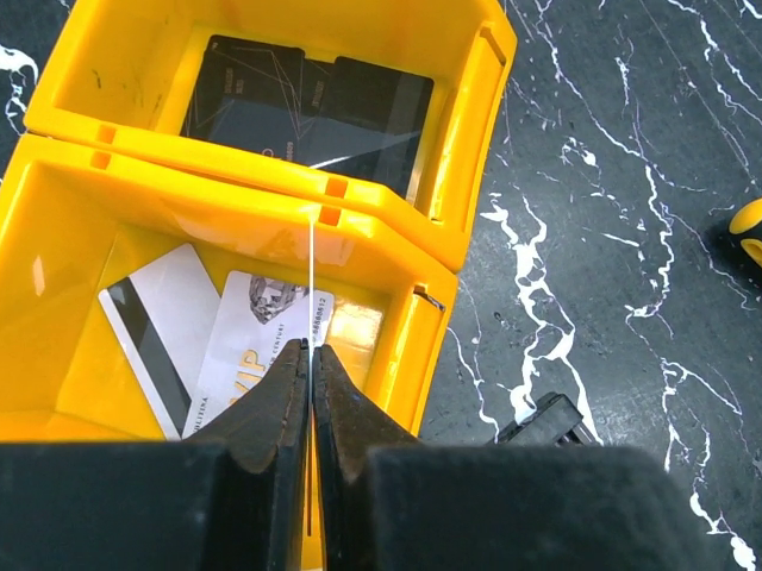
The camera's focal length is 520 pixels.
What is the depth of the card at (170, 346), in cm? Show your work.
Physical size: about 4.4 cm
Edges: (132, 365), (212, 326)
Size in the image = sqrt((212 - 132)^2 + (365 - 326)^2) = 89 px
Depth = focal length * physical size / size in the image = 520 * 4.4 / 89 = 25.7 cm
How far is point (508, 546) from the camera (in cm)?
2.9
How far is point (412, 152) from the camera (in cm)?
26.3
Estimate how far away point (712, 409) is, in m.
0.236
